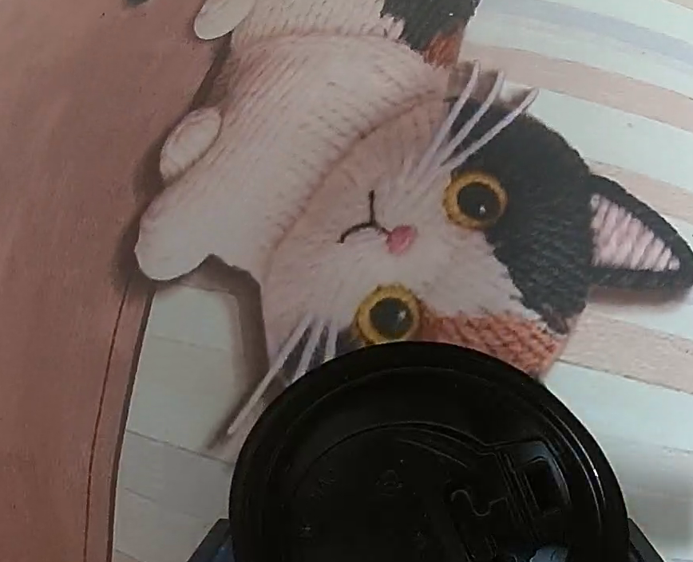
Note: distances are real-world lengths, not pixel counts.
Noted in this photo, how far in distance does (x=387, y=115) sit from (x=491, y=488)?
0.11m

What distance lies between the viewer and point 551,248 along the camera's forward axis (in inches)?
4.95

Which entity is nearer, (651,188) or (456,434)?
(456,434)

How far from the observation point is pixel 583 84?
0.14 m

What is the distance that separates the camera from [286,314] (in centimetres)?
13.6

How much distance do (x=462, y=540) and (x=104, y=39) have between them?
0.26m

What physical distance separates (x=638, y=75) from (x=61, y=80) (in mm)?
251

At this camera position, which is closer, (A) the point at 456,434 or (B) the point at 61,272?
(A) the point at 456,434

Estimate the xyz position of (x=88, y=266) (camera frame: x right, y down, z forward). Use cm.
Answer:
(-9.3, -1.0, 16.1)

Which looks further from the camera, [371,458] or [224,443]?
[224,443]

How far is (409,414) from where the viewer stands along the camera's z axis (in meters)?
0.10

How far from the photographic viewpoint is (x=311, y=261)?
139 millimetres

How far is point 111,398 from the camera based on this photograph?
0.14 metres

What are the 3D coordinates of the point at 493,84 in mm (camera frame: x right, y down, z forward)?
(45, -67, 148)

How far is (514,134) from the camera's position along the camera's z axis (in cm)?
13.9

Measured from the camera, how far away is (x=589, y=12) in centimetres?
15.4

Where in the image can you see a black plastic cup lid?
[427, 525]

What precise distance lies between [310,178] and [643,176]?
10.1 centimetres
